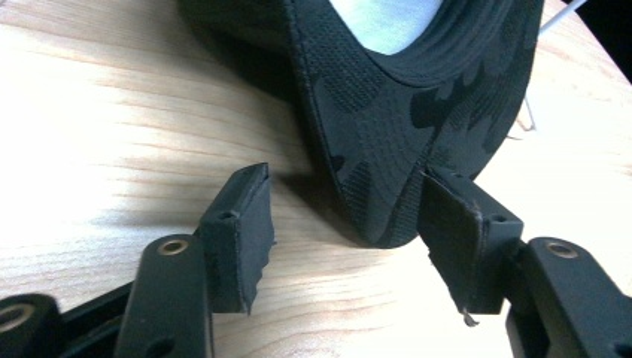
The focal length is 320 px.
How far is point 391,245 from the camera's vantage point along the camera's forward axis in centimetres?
14.1

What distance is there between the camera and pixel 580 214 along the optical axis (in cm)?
24.3

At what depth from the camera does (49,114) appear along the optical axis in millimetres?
110

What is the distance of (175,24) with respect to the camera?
0.503 ft

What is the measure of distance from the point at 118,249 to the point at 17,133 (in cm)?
5.0

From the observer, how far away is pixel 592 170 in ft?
0.947

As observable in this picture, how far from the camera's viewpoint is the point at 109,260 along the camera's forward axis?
0.098 meters

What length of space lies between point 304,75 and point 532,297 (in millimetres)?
76

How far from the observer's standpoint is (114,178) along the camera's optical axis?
109 mm

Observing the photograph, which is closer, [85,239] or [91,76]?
[85,239]

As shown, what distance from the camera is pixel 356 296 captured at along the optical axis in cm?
12.9

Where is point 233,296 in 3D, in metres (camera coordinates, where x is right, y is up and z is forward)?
(-0.019, -0.027, 0.074)

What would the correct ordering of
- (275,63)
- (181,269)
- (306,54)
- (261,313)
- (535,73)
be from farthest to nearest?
(535,73) → (275,63) → (261,313) → (306,54) → (181,269)

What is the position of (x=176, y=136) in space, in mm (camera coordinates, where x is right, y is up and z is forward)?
(-55, 17, 127)

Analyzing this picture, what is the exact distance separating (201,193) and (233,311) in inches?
2.28

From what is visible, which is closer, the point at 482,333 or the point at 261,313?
the point at 261,313

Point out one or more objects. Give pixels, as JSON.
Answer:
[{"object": "cap", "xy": [418, 112]}]

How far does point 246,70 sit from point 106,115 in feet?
0.219
